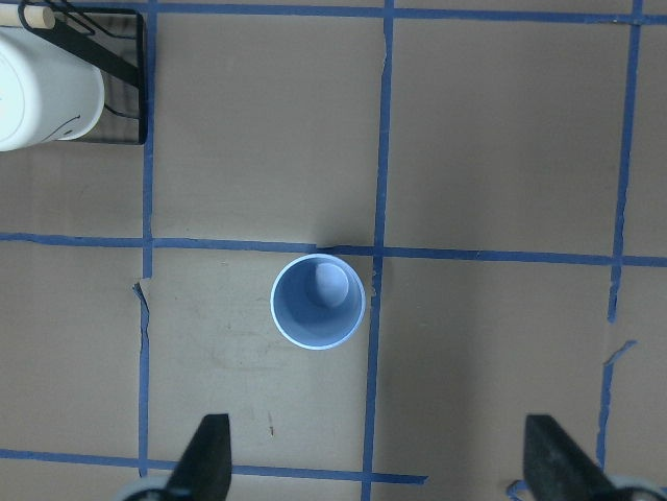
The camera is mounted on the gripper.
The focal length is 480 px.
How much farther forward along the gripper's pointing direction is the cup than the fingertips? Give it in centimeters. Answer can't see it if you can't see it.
About 34.0 cm

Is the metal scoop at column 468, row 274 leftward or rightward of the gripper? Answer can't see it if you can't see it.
can't see it

